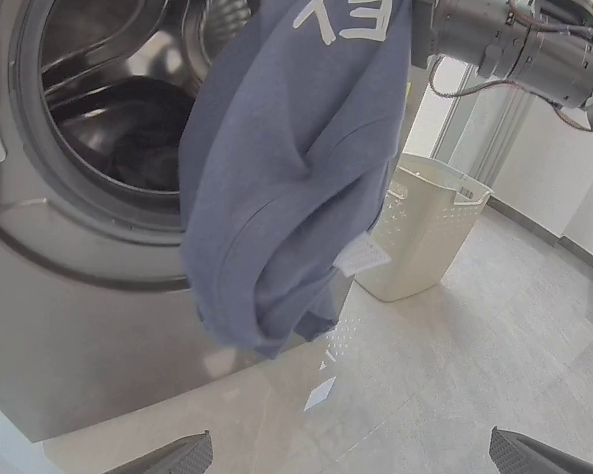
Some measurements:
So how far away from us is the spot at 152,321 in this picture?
It's roughly 33.9 centimetres from the lens.

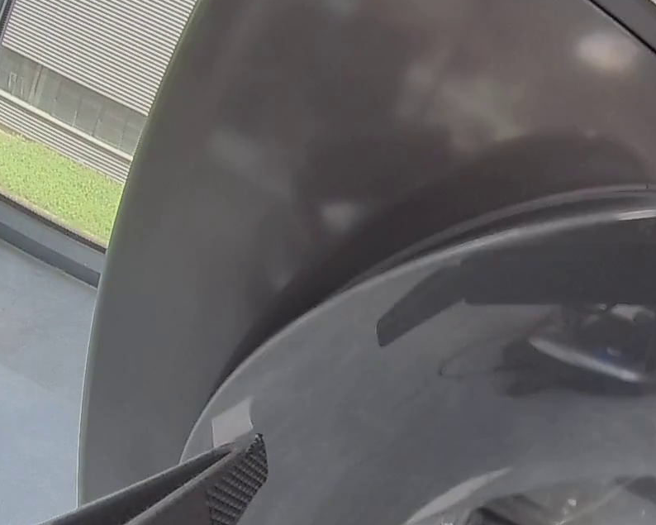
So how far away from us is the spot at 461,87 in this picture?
It's roughly 13.6 centimetres from the lens.

